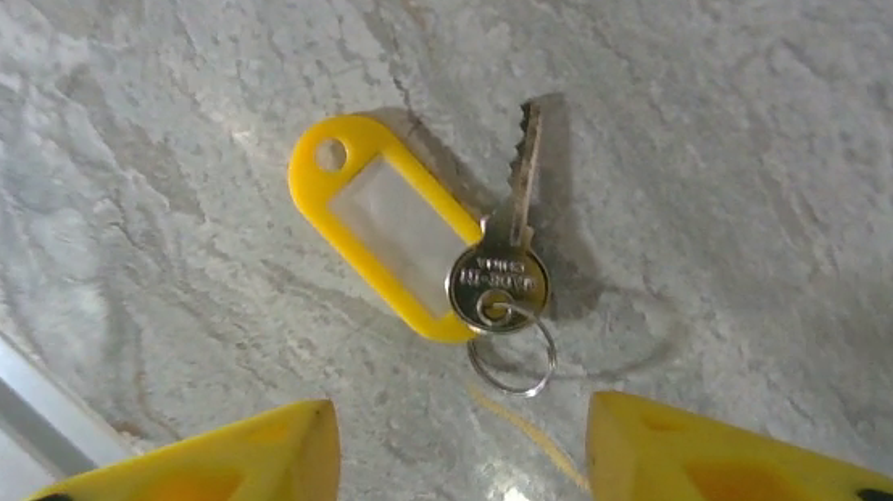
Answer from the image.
the silver key at 503,261 vert. offset from the tool axis, wrist cam (mm) = up 12
end effector lateral offset to the yellow tag at 382,224 (mm) = left 15
Image vertical correction to aim the fingers at the yellow tag at 382,224 = up
the yellow tag at 382,224 observed depth (mm) = 118
the silver key at 503,261 sideways correction (mm) = right 7
